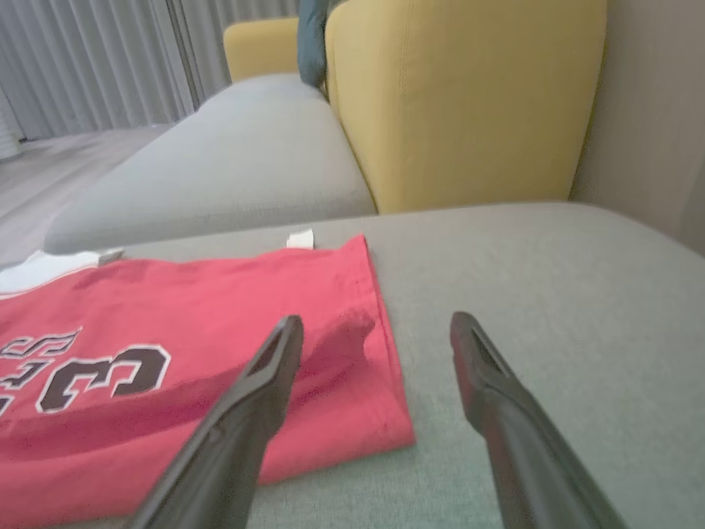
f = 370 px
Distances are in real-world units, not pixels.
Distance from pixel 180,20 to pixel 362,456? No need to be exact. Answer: 389 centimetres.
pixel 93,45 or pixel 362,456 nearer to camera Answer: Pixel 362,456.
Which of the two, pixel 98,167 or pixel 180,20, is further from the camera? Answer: Pixel 180,20.
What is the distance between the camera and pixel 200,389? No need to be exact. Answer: 19 centimetres.
